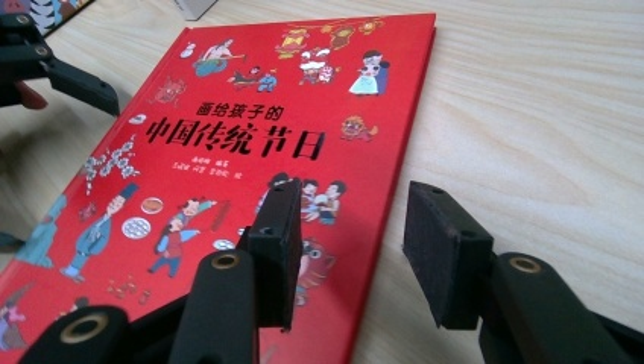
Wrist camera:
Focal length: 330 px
What's the straight distance from the surface at (119,134) over to the surface at (339,160) (mm)? No need to be exact. Leave out the unit.
143
Depth of the surface at (132,164) from the viewer (mm)? No need to be exact. Leave out the unit.
176
Does the surface at (119,134) appear closer to the camera than the surface at (599,203) in this picture?
nope
Tell me how far into the scene the surface at (327,266) sits, measured from the camera. Use mm. No need to be exact. Leave out the unit.
108
Estimate the distance between the camera and the surface at (623,109). Use mm. No need to be exact. Leave out the unit.
128
